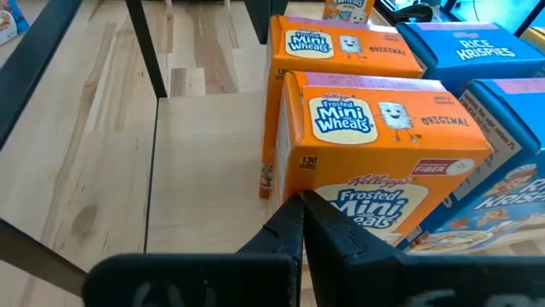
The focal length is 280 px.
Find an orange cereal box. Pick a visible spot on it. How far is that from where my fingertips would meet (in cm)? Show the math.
Where the fingertips would meet: pixel (304, 201), depth ~ 10.9 cm
Orange cereal box: pixel (352, 14), depth ~ 43.6 cm
Forward = object depth - fingertip depth = 43.6 - 10.9 = 32.7 cm
Right of the fingertips ~ 10.9 cm
Down from the fingertips ~ -24.0 cm
Distance = sqrt(forward**2 + right**2 + down**2) = sqrt(32.7**2 + 10.9**2 + (-24.0)**2) = 42.0 cm
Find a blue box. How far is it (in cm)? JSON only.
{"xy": [464, 51], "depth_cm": 14.1}
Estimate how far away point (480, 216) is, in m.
0.146
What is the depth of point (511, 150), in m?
0.111
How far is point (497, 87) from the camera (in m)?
0.124
